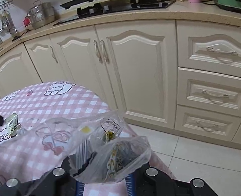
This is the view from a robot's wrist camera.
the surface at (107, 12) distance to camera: 707 mm
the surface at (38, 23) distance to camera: 1269 mm
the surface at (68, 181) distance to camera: 72 mm
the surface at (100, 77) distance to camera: 953 mm
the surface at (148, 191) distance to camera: 69 mm
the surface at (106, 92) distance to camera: 1022 mm
